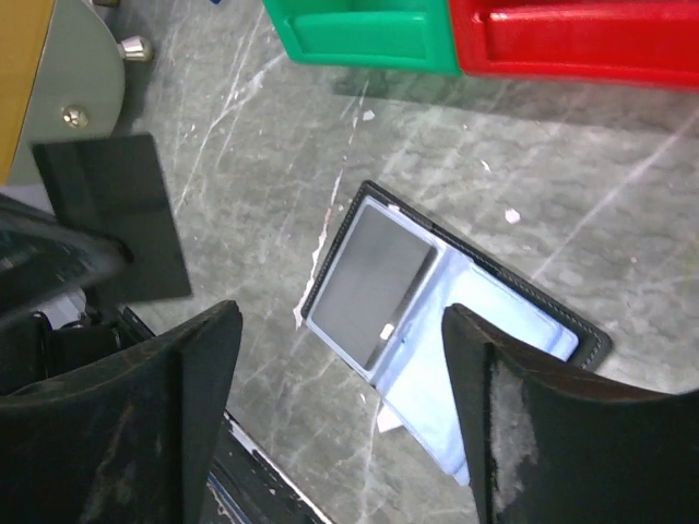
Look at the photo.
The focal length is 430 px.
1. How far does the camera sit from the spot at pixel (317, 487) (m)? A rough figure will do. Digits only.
0.29
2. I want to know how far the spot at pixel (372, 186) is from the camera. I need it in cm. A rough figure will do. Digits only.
26
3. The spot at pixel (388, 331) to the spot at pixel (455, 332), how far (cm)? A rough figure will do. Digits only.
12
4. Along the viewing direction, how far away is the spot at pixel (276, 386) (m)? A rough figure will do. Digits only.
0.32
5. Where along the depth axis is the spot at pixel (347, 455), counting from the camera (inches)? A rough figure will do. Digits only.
11
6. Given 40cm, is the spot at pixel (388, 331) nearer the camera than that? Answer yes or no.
yes
